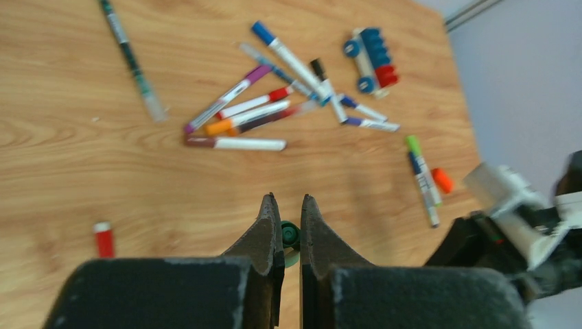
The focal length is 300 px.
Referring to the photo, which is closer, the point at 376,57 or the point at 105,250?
the point at 105,250

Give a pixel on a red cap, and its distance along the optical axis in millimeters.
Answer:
(103,240), 241 millimeters

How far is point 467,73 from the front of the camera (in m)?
0.755

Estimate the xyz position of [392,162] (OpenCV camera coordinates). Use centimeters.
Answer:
(16.2, -0.9, 49.9)

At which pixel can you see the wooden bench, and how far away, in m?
(82, 171), 0.253 m

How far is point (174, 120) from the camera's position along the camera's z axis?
0.308 m

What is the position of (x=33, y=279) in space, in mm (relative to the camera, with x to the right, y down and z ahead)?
(-199, 85, 222)

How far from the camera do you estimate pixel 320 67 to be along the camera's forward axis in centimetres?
43.1

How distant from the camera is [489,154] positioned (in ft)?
2.363

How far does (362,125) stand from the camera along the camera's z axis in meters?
0.471

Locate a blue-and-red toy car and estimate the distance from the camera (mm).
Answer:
(370,58), 471 mm

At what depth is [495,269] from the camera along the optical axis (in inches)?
9.02

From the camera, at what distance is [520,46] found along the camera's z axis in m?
0.661

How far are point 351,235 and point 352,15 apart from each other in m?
0.382

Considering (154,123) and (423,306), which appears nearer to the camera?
(423,306)

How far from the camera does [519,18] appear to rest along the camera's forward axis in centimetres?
66.3

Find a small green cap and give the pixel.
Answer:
[289, 236]

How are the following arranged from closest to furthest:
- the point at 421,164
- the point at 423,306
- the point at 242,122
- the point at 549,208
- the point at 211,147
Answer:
the point at 423,306 → the point at 549,208 → the point at 211,147 → the point at 242,122 → the point at 421,164

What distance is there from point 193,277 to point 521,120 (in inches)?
32.62

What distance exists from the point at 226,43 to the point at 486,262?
0.355 metres

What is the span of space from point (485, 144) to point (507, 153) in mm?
53
